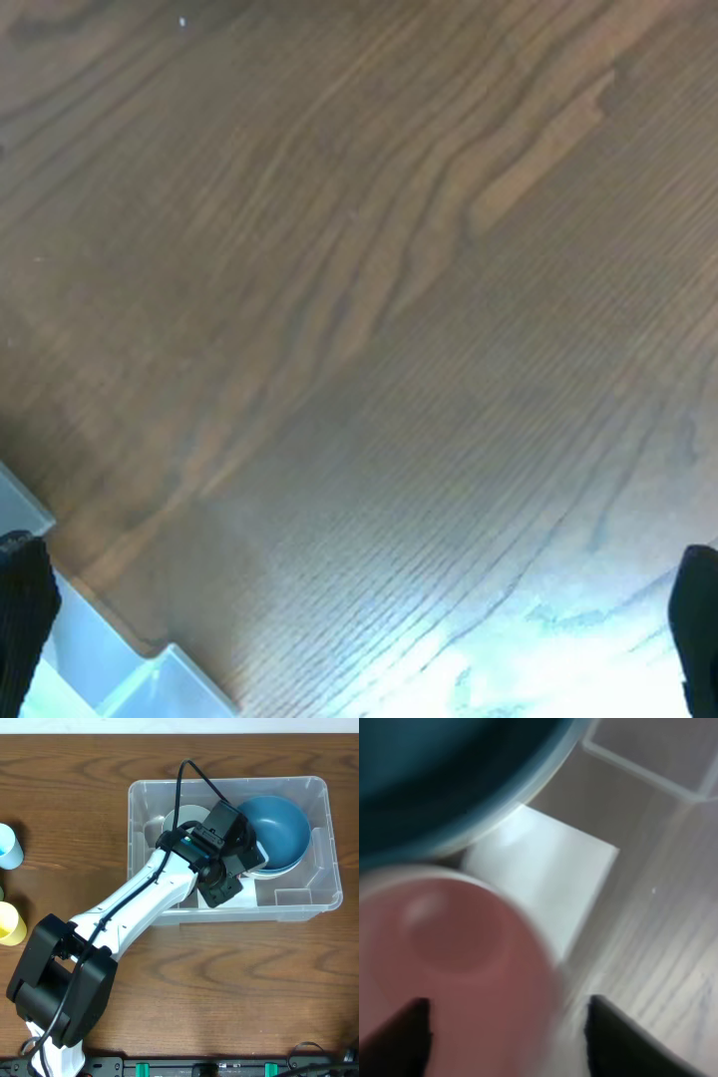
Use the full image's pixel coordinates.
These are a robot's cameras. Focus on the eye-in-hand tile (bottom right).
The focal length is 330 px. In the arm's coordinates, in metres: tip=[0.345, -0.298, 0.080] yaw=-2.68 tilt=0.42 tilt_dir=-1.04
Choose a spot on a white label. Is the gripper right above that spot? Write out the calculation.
White label: pixel (543, 868)
Spot straight below the gripper: (503, 958)
Error right in the picture: about 0.021 m
Error up in the picture: about 0.047 m
Picture right, in the arm's axes = (cos(yaw), sin(yaw)) = (cos(-2.68), sin(-2.68)) = (-0.895, -0.445)
Picture up, in the arm's axes = (-sin(yaw), cos(yaw)) = (0.445, -0.895)
Move = error right * picture right + error up * picture up = 0.021 * (-0.895, -0.445) + 0.047 * (0.445, -0.895) = (0.002, -0.051) m
New position = tip + move = (0.345, -0.298) + (0.002, -0.051) = (0.347, -0.349) m
Length of the move = sqrt(0.002^2 + (-0.051)^2) = 0.051 m
Lined up (within 0.02 m)? 0.051 >= 0.02, so no
